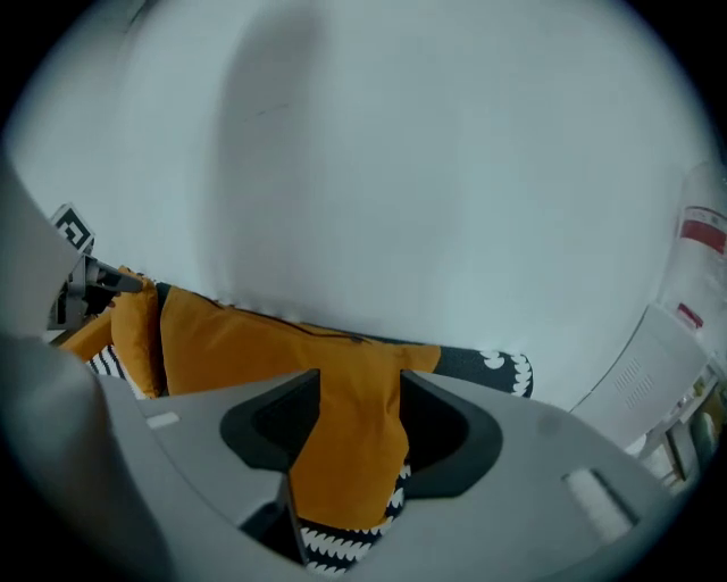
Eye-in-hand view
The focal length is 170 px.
* **farthest of the surface at column 424, row 143 and the surface at column 444, row 308:** The surface at column 444, row 308.
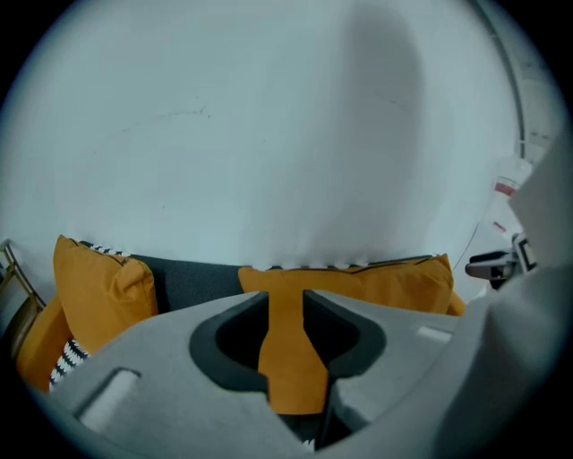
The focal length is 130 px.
* **farthest of the surface at column 352, row 208 and the surface at column 252, row 142:** The surface at column 352, row 208.
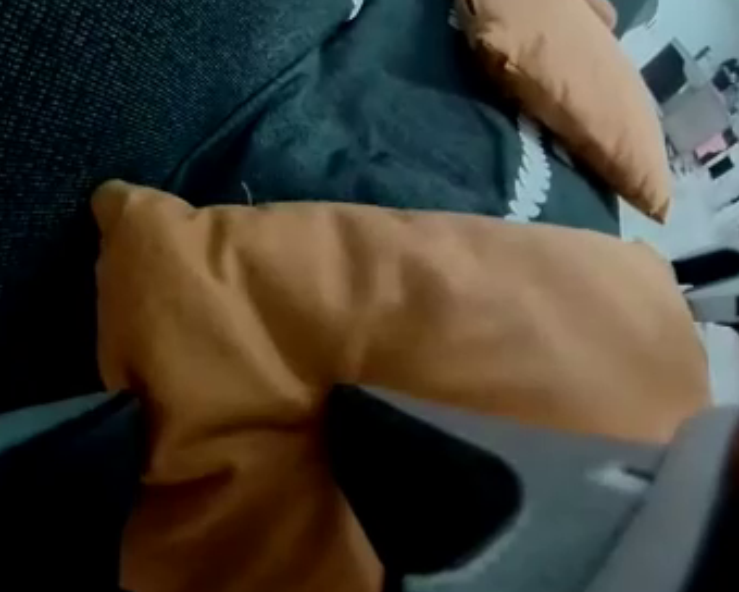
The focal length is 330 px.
* **farthest of the surface at column 420, row 70 and the surface at column 322, row 18:** The surface at column 420, row 70.
